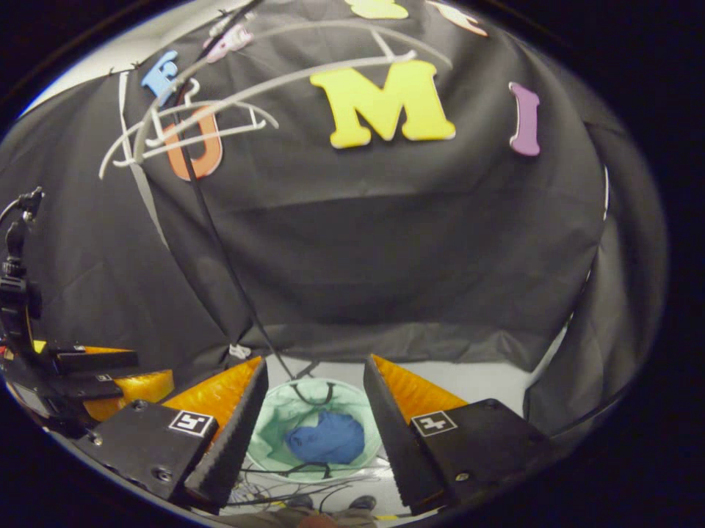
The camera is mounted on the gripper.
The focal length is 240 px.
Depth reading at the spot at column 326, row 364? Tell me briefly.
Answer:
107 cm, roughly.
So how far is the spot at column 252, row 208 from the spot at column 338, row 197? Tell me briefly.
Answer:
Best guess: 31 cm.
how about the spot at column 452, row 198, is it farther than 30 cm from the camera
(yes/no)
Answer:
Yes.
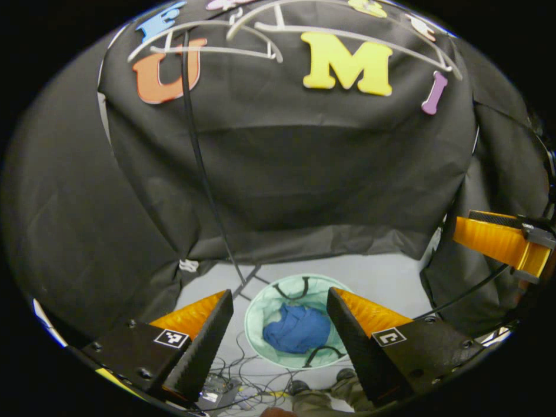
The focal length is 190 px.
Depth reading at the spot at column 278, row 73? Tell me briefly.
Answer:
44 cm, roughly.
So how far is the spot at column 258, row 183 from the spot at column 278, row 73? Tell me briefly.
Answer:
Best guess: 47 cm.
how about the spot at column 149, row 209, is it farther than 55 cm from the camera
(yes/no)
Answer:
Yes.
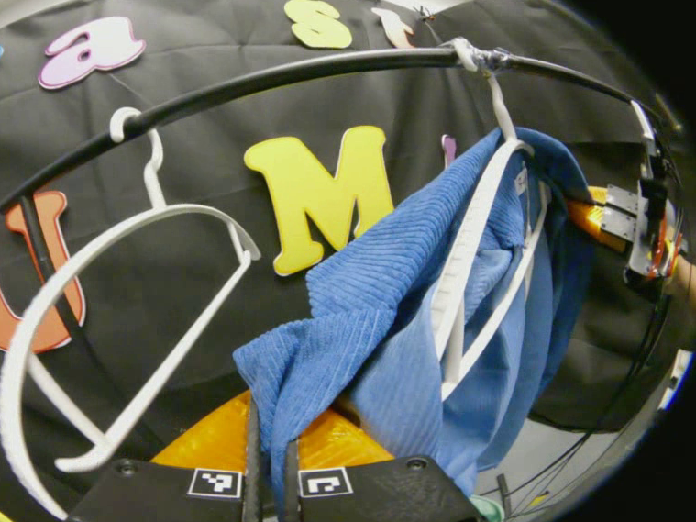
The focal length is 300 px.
Depth reading at the spot at column 66, row 171? Tell me briefly.
Answer:
13 cm, roughly.
So how far is the spot at column 290, row 107 from the spot at column 59, row 318? Tell me briefly.
Answer:
Best guess: 59 cm.
how about the spot at column 149, row 295, is it farther than 20 cm from the camera
(yes/no)
Answer:
Yes.
